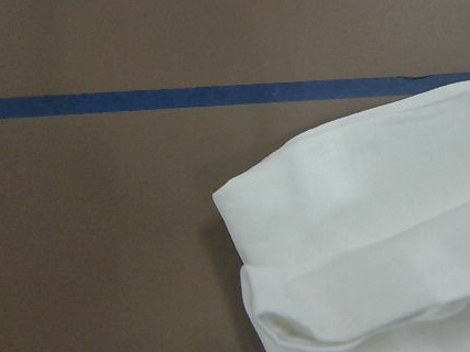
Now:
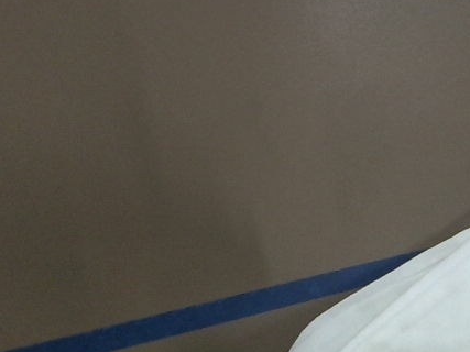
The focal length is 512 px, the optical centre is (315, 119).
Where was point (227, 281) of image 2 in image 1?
[197, 67]
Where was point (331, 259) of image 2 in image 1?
[293, 64]
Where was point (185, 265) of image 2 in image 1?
[163, 49]
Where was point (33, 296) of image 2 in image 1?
[38, 53]
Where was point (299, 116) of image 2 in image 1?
out of view
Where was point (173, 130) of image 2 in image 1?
out of view
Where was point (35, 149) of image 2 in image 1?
out of view
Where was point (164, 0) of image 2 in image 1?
out of view
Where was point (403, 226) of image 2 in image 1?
[366, 47]
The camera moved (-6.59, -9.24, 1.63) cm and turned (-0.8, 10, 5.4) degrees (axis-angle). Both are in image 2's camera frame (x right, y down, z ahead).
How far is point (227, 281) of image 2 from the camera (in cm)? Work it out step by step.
In image 1: (197, 67)
Lens distortion: small
Without the rotation = (197, 67) rotated by (0.8, -10, -5.4) degrees = (93, 73)
Shift in y = 73 - 281 = -208 px
Pixels from centre = 73 - 119 = -46 px
Depth = (focal length * move down - pixels from centre * move ahead) / shift = (512 * (-9.24) - (-46) * 1.63) / (-208) = (-4730.88 - (-74.98)) / (-208) = -4655.9 / (-208) = 22.4 cm
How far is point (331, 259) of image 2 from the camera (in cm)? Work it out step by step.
In image 1: (293, 64)
Lens distortion: small
Without the rotation = (293, 64) rotated by (0.8, -10, -5.4) degrees = (196, 62)
Shift in y = 62 - 259 = -197 px
Pixels from centre = 62 - 119 = -57 px
Depth = (focal length * move down - pixels from centre * move ahead) / shift = (512 * (-9.24) - (-57) * 1.63) / (-197) = (-4730.88 - (-92.91)) / (-197) = -4637.97 / (-197) = 23.5 cm
